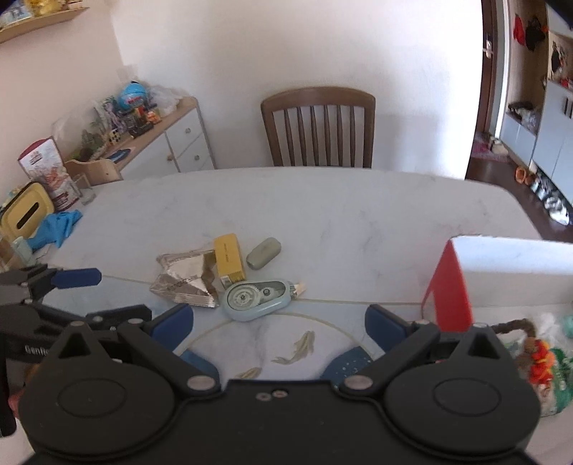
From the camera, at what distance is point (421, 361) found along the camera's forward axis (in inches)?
2.81

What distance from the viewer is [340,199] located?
0.434 m

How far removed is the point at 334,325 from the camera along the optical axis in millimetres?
281

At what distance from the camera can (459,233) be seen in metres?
0.343

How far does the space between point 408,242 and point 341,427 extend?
0.350 metres

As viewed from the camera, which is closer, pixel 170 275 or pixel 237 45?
pixel 170 275

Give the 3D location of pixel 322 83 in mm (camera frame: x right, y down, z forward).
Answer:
(172, -665, 945)

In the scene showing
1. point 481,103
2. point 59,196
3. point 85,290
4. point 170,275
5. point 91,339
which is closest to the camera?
point 91,339

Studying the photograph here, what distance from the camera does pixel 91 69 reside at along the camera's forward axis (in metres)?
0.743

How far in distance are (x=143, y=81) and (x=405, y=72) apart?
3.932ft

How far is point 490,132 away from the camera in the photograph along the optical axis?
2.058 meters

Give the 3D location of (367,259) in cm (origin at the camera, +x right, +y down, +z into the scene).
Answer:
(11.5, 1.9, 33.9)

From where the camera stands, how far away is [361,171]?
19.12 inches

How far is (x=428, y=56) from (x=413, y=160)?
51.2cm

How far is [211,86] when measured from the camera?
1012 mm

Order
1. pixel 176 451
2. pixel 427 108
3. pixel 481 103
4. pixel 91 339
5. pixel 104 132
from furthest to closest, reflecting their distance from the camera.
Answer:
pixel 481 103 > pixel 427 108 > pixel 104 132 > pixel 91 339 > pixel 176 451

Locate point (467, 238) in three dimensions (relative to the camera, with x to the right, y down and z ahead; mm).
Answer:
(167, -6, 196)

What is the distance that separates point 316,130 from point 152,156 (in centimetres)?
66.5

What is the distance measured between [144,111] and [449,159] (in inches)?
55.49

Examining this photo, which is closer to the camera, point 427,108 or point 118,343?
point 118,343

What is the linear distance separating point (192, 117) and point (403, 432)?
1.243 meters

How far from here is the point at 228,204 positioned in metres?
0.472
